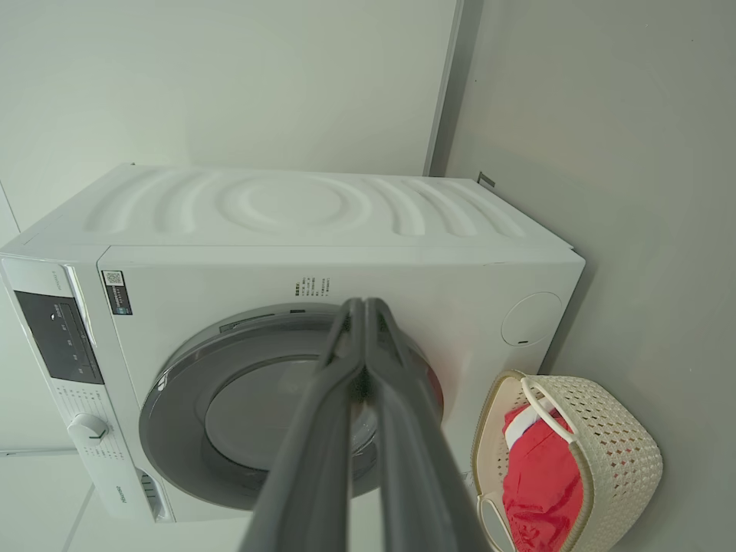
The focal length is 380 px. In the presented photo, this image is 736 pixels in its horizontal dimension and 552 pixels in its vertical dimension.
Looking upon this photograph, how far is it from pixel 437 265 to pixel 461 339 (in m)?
0.133

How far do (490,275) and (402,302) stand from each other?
0.388 feet

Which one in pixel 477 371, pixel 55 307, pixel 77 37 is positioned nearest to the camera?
pixel 55 307

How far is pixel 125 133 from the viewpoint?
2.794 feet

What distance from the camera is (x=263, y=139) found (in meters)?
0.935

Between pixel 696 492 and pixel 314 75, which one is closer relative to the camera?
pixel 696 492

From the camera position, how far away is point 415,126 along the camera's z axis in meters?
0.971

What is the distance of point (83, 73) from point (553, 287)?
3.254 ft

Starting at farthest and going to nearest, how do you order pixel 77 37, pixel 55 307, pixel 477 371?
pixel 77 37
pixel 477 371
pixel 55 307

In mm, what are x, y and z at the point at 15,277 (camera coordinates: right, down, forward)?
(-375, 1, 377)

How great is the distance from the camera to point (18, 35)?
72.5 centimetres

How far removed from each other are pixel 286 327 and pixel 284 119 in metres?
0.655

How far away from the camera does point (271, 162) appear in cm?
95.8

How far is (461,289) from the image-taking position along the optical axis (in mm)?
509

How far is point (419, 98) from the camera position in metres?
0.939

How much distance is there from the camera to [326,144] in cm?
96.2

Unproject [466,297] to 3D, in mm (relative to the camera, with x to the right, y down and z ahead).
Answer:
(132, 28, 514)

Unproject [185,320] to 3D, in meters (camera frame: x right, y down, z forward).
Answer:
(-0.218, 0.053, 0.438)

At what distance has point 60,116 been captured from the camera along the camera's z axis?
2.648 feet

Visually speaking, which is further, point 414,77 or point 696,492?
point 414,77

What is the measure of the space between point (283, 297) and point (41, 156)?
2.645ft

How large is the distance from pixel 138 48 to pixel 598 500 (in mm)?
1088

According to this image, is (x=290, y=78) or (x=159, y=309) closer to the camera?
(x=159, y=309)
